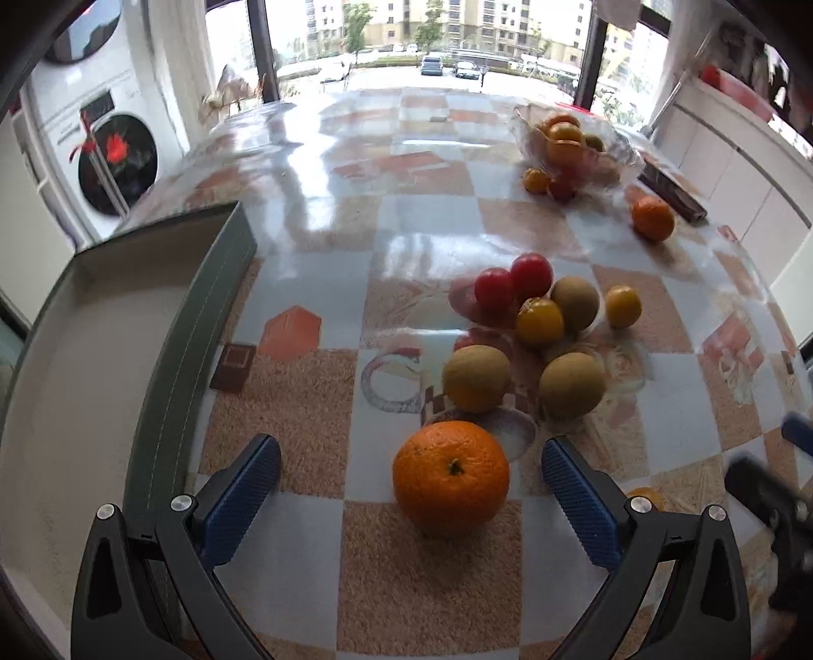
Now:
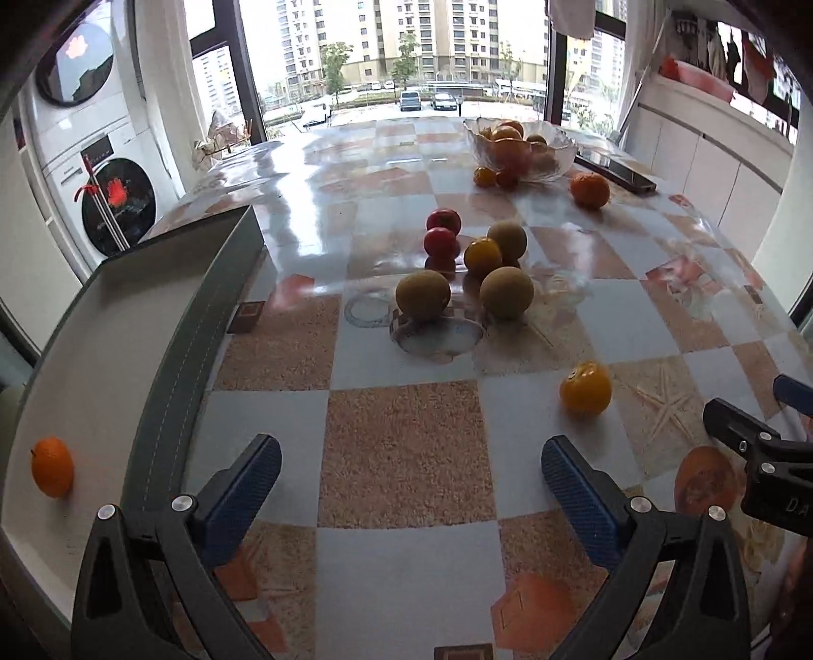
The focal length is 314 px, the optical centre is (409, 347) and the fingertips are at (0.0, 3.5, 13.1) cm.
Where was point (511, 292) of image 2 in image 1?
[583, 395]
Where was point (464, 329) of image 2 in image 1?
[514, 427]
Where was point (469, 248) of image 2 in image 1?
[528, 310]
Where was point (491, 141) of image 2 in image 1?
[550, 141]
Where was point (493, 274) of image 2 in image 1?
[561, 363]
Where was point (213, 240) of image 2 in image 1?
[199, 241]
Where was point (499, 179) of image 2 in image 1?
[552, 188]
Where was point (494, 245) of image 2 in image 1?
[556, 310]
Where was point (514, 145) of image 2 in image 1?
[578, 152]
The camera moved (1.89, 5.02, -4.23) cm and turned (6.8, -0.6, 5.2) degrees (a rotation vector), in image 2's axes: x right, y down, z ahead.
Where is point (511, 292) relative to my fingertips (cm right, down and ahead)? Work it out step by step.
In image 1: (583, 395)
Lens distortion: noticeable, but triangulation still works here
Without the rotation = (583, 395) rotated by (-6.8, 0.6, -5.2) degrees = (597, 418)
Disparity in y = 418 - 292 = 126 px
Pixels from centre = 418 - 347 = 71 px
Depth = (focal length * move down - pixels from centre * move ahead) / disparity = (314 * 5.02 - 71 * (-4.23)) / 126 = (1576.28 - (-300.33)) / 126 = 1876.61 / 126 = 14.9 cm
Right of the camera ~ 5.1 cm
Down from the camera ~ -2.7 cm
From the fingertips = (right, down, depth) - fingertips = (5.1, -2.7, 14.9) - (0.0, 3.5, 13.1) = (5.1, -6.2, 1.8) cm
If I closed now, would that point be between the fingertips? no
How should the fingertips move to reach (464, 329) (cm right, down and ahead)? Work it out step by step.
In image 1: (514, 427)
Lens distortion: small
Without the rotation = (514, 427) rotated by (-6.8, 0.6, -5.2) degrees = (530, 458)
Disparity in y = 458 - 329 = 129 px
Pixels from centre = 458 - 347 = 111 px
Depth = (focal length * move down - pixels from centre * move ahead) / disparity = (314 * 5.02 - 111 * (-4.23)) / 129 = (1576.28 - (-469.53)) / 129 = 2045.81 / 129 = 15.9 cm
Right of the camera = (x - centre x) * depth / focal length = (464 - 409) * 15.9 / 314 = 2.8 cm
Down from the camera = (y - centre y) * depth / focal length = (329 - 347) * 15.9 / 314 = -0.9 cm
From the fingertips = (right, down, depth) - fingertips = (2.8, -0.9, 15.9) - (0.0, 3.5, 13.1) = (2.8, -4.4, 2.8) cm
If I closed now, would that point be between the fingertips? no
